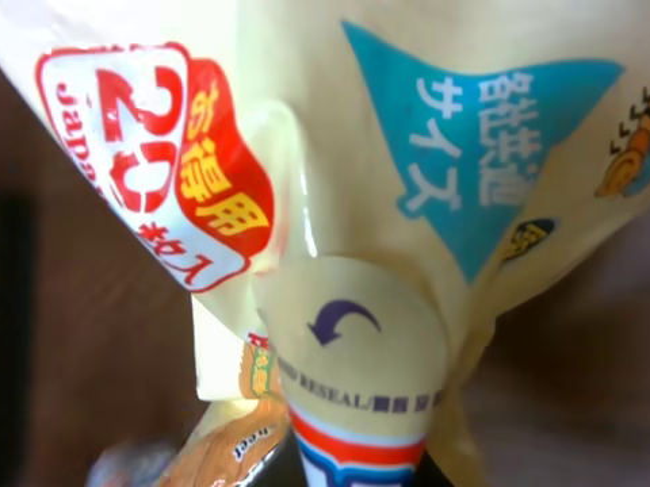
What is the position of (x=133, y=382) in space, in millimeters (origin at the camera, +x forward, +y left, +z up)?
(389, 165, -120)

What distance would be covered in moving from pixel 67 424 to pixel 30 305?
12.9 cm

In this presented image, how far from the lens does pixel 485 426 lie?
0.200 meters

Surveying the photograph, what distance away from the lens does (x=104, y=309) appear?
16.52 inches

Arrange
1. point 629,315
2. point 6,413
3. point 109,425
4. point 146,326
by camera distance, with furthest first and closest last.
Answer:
point 6,413 → point 109,425 → point 146,326 → point 629,315

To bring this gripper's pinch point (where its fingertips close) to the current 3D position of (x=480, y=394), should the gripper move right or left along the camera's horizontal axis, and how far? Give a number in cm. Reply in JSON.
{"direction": "right", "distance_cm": 6.8}

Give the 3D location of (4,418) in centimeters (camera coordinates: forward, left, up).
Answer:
(45.5, 31.8, -17.5)

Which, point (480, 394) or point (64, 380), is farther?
point (64, 380)

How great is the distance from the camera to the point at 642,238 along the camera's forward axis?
0.163m

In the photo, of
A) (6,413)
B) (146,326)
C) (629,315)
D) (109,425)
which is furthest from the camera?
(6,413)

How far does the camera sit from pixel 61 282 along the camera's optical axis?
47.5 centimetres

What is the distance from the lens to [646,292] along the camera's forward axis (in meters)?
0.162

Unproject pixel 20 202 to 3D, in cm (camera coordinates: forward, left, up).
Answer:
(46.0, 30.7, 4.2)

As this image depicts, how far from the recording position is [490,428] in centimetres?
19.9

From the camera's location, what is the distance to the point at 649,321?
162 mm

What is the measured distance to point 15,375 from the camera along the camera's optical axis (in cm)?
46.1

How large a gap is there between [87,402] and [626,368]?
45.7 cm

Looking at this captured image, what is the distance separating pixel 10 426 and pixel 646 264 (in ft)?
1.844

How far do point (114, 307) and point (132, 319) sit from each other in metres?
0.032

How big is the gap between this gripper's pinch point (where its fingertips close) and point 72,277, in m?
0.449

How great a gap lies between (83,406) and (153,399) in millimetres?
126

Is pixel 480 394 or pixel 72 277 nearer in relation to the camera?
pixel 480 394

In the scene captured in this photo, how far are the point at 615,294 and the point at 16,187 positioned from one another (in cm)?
57.4

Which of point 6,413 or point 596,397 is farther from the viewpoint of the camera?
point 6,413

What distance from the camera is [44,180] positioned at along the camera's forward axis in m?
0.485

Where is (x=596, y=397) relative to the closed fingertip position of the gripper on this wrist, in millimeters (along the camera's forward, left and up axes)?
(78, -106, -29)
